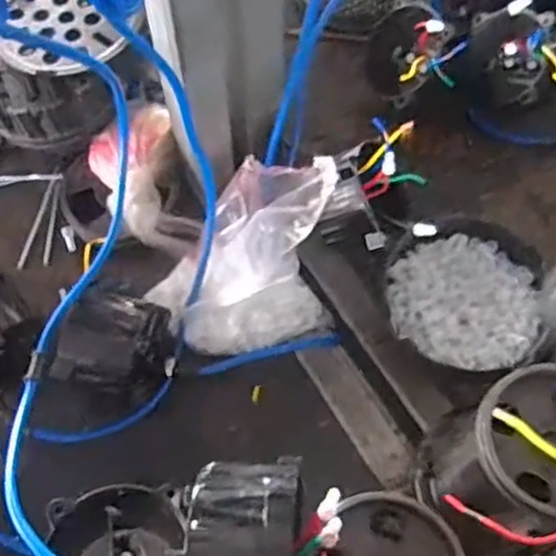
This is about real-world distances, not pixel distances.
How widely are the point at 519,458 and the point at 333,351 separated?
21.7cm

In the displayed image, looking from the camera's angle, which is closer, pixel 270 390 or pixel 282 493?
pixel 282 493

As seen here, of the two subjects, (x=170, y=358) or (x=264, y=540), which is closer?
(x=264, y=540)

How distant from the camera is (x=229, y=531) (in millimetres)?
379

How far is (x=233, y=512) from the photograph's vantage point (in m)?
0.382

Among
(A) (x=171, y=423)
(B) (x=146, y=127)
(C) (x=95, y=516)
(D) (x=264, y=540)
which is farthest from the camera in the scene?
(B) (x=146, y=127)

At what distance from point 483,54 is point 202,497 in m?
0.550

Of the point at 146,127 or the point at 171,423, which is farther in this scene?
the point at 146,127

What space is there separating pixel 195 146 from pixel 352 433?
0.899ft

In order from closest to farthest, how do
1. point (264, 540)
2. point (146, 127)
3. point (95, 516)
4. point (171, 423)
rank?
point (264, 540)
point (95, 516)
point (171, 423)
point (146, 127)

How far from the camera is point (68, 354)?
0.547 meters

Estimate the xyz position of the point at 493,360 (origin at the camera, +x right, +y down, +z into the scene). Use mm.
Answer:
(181, 69, 606)

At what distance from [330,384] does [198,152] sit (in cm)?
23.2

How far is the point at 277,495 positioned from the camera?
375 millimetres

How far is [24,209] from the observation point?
76.2cm

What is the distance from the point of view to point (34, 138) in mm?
608

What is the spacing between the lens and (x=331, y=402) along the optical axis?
0.618 metres

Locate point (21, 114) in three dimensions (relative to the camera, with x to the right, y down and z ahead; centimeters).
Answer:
(-22.0, -14.0, 59.4)

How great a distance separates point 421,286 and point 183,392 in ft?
0.767

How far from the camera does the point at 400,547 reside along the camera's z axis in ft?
1.401

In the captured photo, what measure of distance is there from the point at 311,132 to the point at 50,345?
35.4cm

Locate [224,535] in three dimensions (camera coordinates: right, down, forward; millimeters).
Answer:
(-28, 137, 379)

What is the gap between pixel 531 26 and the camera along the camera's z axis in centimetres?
68.6
